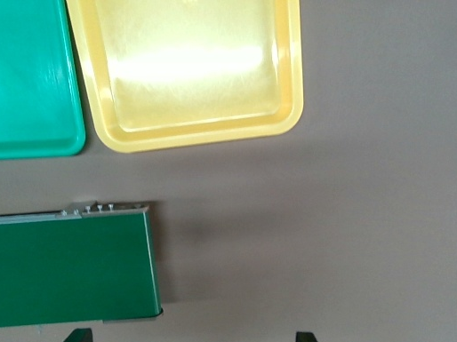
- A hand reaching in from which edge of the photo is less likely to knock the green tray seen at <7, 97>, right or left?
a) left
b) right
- b
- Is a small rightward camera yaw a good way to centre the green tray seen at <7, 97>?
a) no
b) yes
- a
